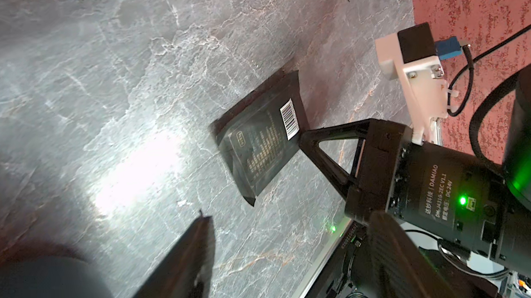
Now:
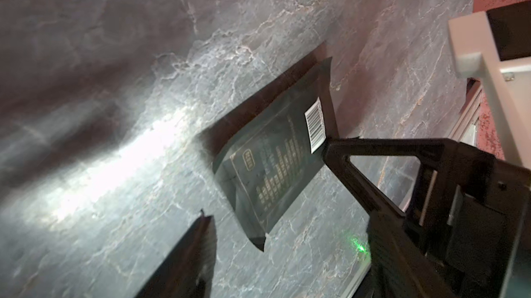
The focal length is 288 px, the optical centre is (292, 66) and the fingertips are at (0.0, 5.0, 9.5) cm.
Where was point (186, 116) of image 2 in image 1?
[172, 82]
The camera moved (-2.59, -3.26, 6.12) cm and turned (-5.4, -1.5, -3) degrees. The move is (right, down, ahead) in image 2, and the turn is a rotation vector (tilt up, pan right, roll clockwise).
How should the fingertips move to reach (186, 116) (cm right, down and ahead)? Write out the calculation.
Same point in image 1: (172, 82)
Lens distortion: small
With the camera's turn undone = (172, 82) rotated by (5.4, 1.5, 3) degrees = (181, 49)
Disparity in y = 49 - 116 = -67 px
Pixels from centre = 49 - 66 = -17 px
Depth = (focal length * move down - pixels from centre * move ahead) / disparity = (288 * (-3.26) - (-17) * 6.12) / (-67) = (-938.88 - (-104.04)) / (-67) = -834.84 / (-67) = 12.5 cm
Right of the camera: about -4.6 cm
Down from the camera: about 2.0 cm
Offset = (right, down, depth) - fingertips = (-4.6, 2.0, 12.5) - (0.0, 5.0, 9.5) = (-4.6, -3.0, 3.0) cm
Is that point where the fingertips would close? no
